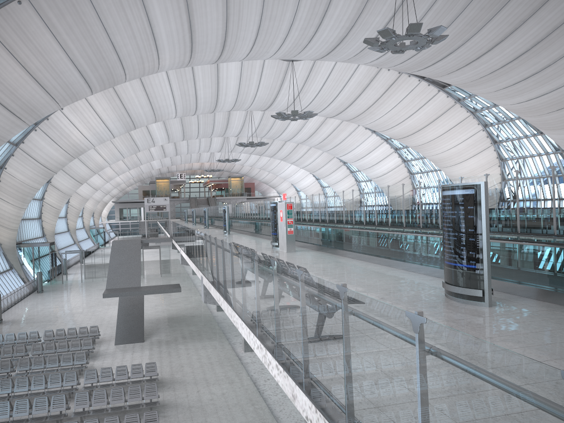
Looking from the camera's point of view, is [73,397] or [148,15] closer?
[73,397]

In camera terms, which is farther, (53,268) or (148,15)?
(53,268)

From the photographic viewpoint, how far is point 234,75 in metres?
43.2

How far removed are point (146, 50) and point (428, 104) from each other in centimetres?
3049

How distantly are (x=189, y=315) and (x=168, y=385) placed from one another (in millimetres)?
12736

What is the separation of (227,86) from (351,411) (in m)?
43.4

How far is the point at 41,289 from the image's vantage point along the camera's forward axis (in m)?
43.2

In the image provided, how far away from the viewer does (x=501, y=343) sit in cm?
551

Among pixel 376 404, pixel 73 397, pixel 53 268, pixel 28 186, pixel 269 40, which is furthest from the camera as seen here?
pixel 53 268

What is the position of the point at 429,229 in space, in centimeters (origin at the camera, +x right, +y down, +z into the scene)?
(393, 49, 1318)

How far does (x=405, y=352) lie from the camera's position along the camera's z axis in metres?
2.50

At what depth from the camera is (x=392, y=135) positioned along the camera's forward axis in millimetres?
55324

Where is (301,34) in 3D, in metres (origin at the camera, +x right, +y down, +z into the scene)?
(1.20, -10.69, 29.99)

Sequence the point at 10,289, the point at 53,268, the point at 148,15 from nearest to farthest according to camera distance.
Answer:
the point at 148,15, the point at 10,289, the point at 53,268

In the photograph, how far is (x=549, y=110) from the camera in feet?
120

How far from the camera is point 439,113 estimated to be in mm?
49267

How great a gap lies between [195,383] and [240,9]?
743 inches

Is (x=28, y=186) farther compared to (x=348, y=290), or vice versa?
(x=28, y=186)

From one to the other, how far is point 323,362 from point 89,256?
162 ft

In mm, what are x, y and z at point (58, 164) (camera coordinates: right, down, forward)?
(-19965, -4247, 44339)

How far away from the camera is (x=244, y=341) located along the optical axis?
23.2m

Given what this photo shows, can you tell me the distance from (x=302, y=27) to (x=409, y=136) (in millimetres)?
27683

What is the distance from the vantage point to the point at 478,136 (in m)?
50.7
